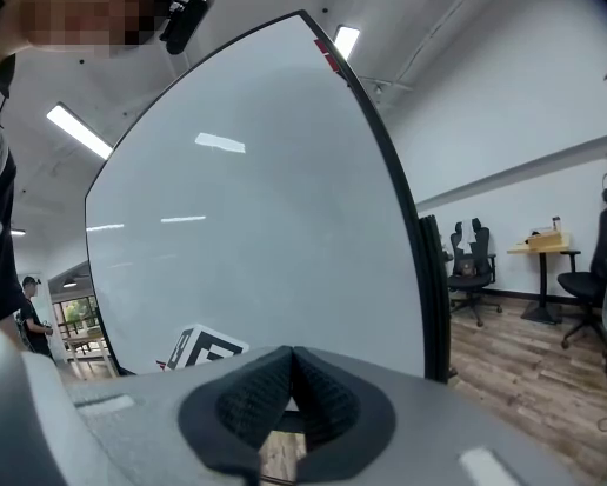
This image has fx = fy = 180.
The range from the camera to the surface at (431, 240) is 216 mm.
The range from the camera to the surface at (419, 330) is 225 mm.
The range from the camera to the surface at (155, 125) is 338 mm.
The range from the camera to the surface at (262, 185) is 281 mm.
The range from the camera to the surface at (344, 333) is 252 mm.
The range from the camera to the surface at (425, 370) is 219 mm.
